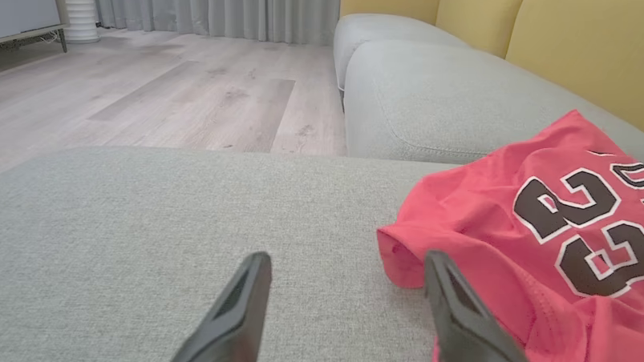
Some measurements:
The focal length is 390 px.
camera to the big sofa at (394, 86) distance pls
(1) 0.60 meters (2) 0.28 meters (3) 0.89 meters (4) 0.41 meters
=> (3) 0.89 meters
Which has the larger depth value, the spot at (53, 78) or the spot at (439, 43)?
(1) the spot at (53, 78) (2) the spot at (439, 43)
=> (1) the spot at (53, 78)
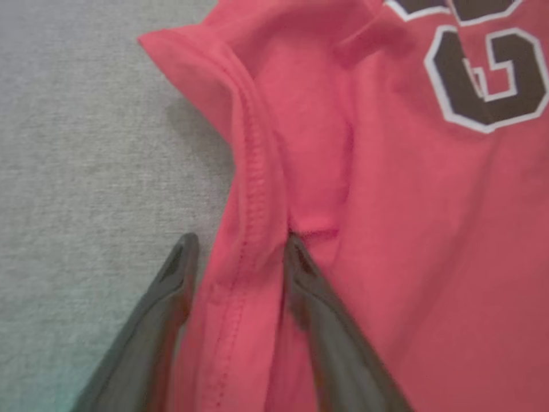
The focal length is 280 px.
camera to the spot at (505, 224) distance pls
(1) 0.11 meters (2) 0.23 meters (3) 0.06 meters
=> (1) 0.11 meters
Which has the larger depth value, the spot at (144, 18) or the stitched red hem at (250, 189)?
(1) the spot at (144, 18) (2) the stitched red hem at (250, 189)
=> (1) the spot at (144, 18)
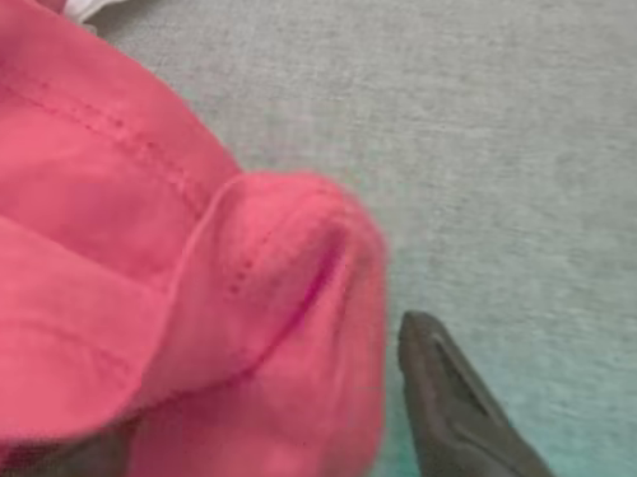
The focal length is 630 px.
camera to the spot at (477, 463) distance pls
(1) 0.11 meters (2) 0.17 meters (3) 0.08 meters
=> (3) 0.08 meters
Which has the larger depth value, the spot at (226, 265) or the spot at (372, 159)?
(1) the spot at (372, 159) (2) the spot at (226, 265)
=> (1) the spot at (372, 159)
